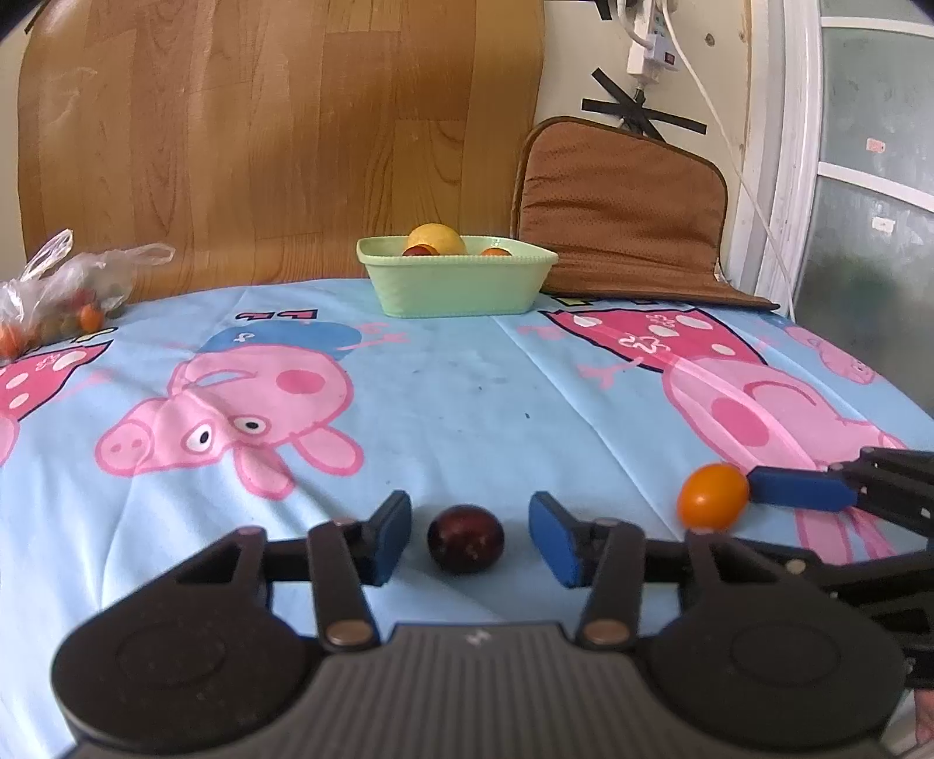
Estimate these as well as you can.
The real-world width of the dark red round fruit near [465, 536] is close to 1.0 inches.
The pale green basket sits 13.2 inches from the camera.
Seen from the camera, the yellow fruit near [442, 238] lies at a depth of 16.1 inches.
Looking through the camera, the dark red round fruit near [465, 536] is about 5.4 inches away.
